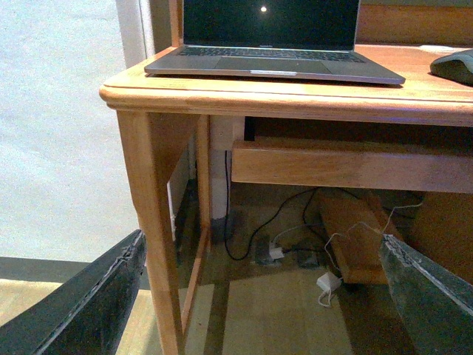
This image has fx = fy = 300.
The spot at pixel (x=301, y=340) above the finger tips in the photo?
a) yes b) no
b) no
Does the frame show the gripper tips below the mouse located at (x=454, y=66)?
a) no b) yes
b) yes
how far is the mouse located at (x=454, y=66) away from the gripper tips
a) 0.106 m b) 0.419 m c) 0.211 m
b) 0.419 m
